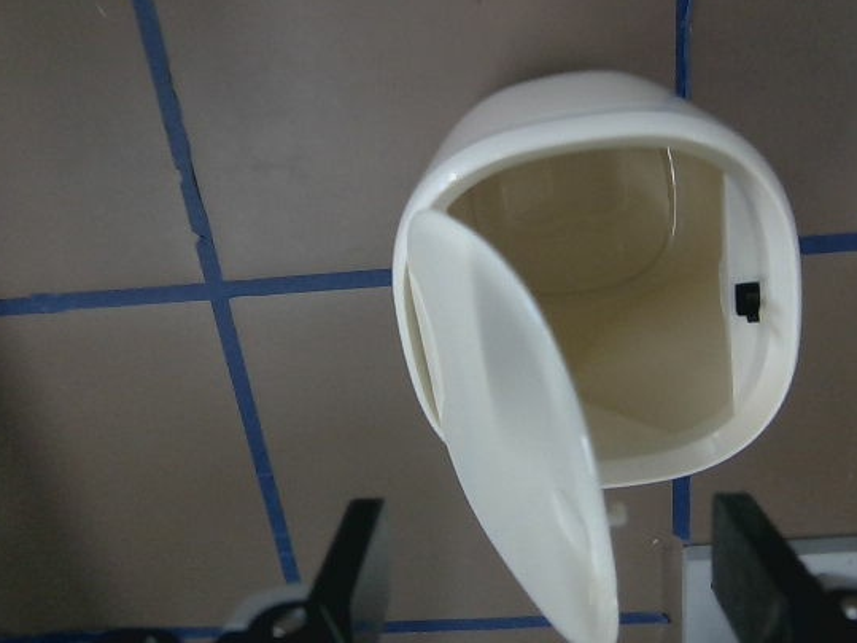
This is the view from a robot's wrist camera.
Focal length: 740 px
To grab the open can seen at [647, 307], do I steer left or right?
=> right
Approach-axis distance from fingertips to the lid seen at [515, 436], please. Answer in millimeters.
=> approx. 45 mm
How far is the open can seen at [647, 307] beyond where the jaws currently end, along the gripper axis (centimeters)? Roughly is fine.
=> approx. 19 cm
